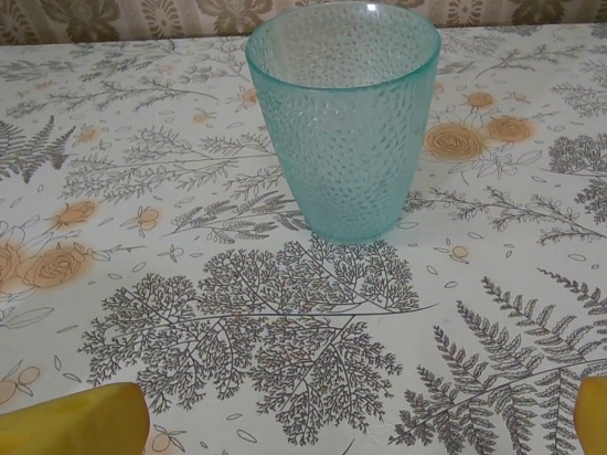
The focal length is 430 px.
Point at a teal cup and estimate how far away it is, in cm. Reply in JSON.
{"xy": [344, 118], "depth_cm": 15.7}
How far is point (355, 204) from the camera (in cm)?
19.7
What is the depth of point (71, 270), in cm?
22.3
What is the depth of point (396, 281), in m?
0.213
